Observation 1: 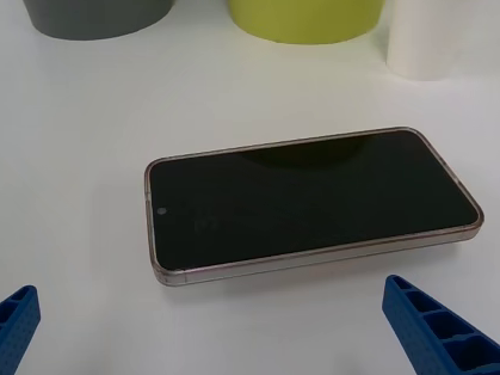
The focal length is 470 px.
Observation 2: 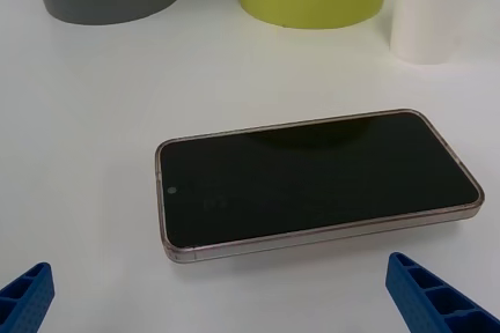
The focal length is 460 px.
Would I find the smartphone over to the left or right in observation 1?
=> Right.
